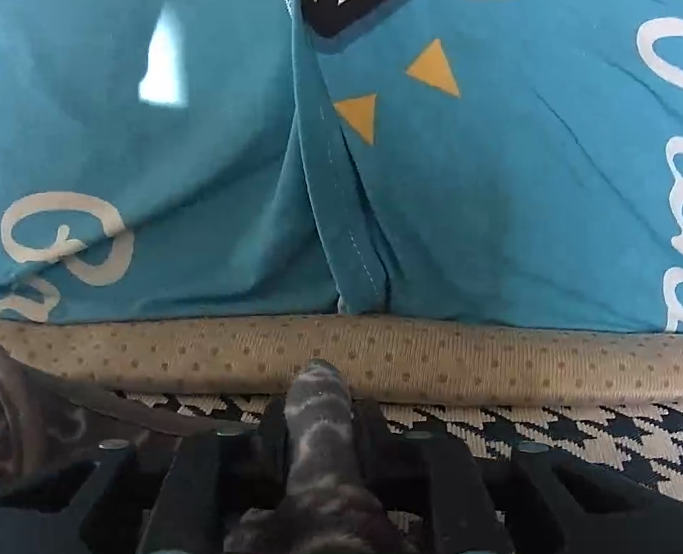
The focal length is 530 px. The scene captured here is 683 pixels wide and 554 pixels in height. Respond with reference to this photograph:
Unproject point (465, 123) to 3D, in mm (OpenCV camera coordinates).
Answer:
(47, -57, 188)

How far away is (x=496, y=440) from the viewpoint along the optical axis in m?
0.171

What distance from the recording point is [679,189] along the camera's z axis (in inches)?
7.43

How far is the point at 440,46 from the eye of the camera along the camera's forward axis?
0.183 m

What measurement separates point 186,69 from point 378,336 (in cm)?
13.0

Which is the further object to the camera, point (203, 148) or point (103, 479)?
point (203, 148)

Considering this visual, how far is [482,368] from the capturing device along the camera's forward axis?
0.190m

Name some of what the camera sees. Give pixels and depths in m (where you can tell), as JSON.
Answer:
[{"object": "beige dotted band", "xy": [462, 353]}, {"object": "blue printed cloth", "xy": [178, 133], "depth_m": 0.199}, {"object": "grey patterned fleece", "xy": [320, 424]}]

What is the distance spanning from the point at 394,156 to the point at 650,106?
0.362 ft

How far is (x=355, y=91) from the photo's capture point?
0.187 m

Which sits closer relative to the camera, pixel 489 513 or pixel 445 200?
pixel 489 513

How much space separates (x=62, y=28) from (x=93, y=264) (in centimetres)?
11.0

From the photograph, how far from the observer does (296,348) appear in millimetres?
196

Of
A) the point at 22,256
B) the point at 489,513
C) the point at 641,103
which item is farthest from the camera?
the point at 22,256

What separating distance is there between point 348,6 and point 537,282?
5.11 inches

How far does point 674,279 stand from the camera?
0.198m

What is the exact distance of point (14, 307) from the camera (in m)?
0.214

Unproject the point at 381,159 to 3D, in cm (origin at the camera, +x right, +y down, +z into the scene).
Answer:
(1.5, -4.3, 19.2)
